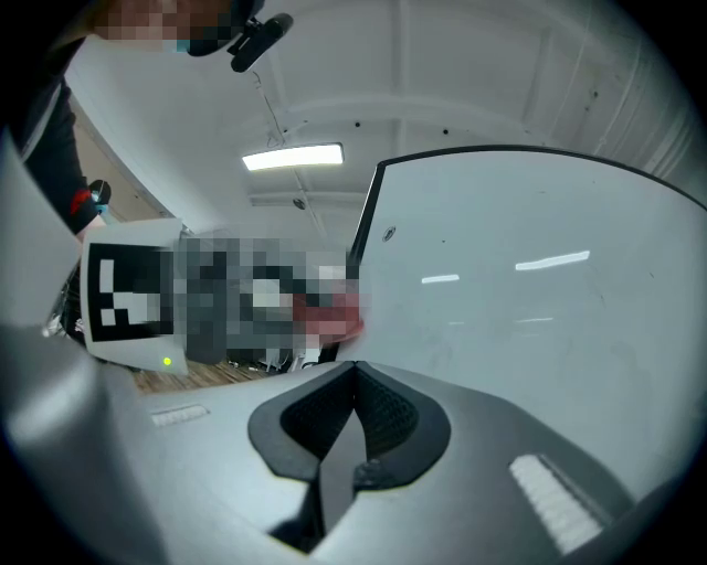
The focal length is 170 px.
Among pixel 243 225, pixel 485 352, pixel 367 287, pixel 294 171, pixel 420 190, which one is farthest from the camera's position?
pixel 243 225

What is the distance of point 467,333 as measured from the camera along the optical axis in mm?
130

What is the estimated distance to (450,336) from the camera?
5.37 inches

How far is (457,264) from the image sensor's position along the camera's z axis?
16.1 cm

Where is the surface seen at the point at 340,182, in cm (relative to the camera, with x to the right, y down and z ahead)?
(-21.7, -162.0, 251.8)

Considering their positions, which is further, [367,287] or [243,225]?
[243,225]

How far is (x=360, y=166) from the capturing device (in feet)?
7.189

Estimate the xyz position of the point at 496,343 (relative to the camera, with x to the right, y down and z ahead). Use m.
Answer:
(0.124, 0.055, 0.114)

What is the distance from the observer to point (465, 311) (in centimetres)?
13.9

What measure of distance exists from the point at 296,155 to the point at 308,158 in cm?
13.3

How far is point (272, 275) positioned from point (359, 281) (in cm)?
10.5

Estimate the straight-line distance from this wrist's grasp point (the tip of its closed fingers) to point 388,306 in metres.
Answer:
0.087

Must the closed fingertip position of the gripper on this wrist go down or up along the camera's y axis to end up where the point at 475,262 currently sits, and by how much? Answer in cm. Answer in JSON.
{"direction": "up", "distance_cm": 7.2}

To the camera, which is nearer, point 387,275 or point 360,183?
point 387,275

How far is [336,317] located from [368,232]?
0.141 meters

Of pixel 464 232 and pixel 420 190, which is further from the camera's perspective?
pixel 420 190

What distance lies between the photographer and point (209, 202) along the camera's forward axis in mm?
2234

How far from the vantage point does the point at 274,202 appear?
9.681ft

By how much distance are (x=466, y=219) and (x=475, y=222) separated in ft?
0.040

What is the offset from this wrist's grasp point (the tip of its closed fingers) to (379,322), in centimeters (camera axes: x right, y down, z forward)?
(3.4, -0.8, 6.7)

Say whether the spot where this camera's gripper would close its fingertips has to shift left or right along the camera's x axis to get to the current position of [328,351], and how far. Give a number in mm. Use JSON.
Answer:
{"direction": "left", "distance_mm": 22}

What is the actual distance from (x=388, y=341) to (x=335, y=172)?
2853mm

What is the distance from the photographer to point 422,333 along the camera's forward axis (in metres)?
0.149

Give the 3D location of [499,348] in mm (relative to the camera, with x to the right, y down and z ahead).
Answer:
(126, 59, 111)

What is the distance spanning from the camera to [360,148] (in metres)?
1.948

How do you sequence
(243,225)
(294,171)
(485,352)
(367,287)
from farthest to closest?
(243,225)
(294,171)
(367,287)
(485,352)

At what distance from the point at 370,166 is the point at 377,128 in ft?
1.816
